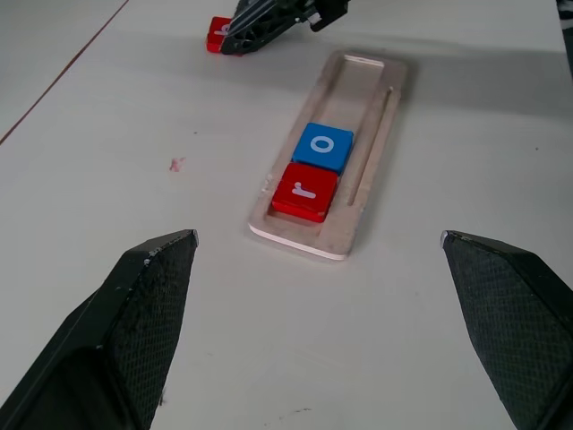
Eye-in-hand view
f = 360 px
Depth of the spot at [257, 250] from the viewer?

~0.199 meters.

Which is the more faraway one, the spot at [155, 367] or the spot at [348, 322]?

The spot at [348, 322].

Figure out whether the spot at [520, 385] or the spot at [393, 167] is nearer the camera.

The spot at [520, 385].

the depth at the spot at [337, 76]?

~0.268 meters.

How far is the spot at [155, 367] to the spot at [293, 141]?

~0.184 meters.

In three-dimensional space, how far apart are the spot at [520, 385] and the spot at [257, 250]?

~0.145 meters.

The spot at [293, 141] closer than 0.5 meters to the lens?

Yes.

